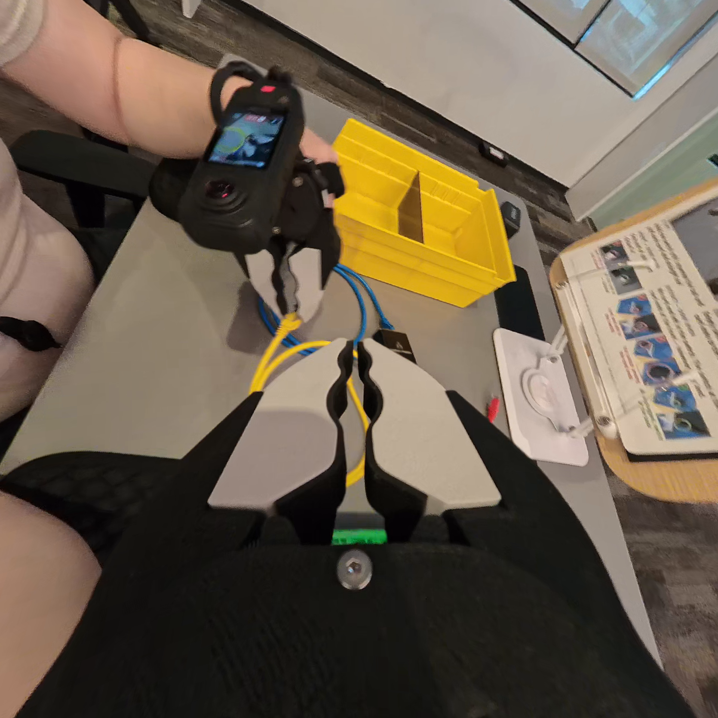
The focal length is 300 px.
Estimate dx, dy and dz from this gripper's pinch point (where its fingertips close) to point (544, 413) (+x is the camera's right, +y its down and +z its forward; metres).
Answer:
(0.308, 0.097, 0.354)

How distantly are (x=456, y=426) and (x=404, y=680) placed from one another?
0.176 feet

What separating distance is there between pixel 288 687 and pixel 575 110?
144.00 inches

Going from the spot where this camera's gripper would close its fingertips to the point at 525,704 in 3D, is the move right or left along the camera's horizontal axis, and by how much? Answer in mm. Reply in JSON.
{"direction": "right", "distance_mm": 22}

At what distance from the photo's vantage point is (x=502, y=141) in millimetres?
2680

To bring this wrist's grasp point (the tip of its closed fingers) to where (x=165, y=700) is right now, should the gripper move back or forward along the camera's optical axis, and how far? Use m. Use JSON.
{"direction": "back", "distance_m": 0.107}

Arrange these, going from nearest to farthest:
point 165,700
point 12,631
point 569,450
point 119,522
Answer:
point 165,700
point 12,631
point 119,522
point 569,450

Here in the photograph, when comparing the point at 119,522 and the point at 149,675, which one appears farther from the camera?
the point at 119,522

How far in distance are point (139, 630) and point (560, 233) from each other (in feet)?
10.92

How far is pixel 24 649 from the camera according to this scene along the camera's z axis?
0.552ft

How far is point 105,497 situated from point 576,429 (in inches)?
22.56

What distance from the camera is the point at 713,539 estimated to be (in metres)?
1.70

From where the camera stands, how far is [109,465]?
0.25 m

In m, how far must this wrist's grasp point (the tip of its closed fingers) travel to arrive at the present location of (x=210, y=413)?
0.24

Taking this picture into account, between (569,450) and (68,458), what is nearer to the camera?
(68,458)

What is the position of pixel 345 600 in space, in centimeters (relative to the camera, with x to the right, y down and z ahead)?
(-0.2, 3.7, 4.7)

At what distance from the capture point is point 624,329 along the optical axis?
0.36 metres

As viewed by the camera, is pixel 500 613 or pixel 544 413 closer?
pixel 500 613

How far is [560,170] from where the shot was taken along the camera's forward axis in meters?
2.87

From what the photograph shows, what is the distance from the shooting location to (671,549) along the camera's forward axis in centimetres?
153.9

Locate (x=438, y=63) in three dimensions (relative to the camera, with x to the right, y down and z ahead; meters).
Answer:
(0.588, -2.196, 2.238)

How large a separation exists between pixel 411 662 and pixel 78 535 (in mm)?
286

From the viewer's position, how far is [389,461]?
0.07 meters

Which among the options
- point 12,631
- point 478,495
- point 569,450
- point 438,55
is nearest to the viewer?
point 478,495

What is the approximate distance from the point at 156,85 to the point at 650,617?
227.2 cm

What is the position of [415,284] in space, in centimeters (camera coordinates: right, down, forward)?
(9.1, -11.9, 48.2)

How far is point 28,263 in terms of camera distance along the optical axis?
31.5cm
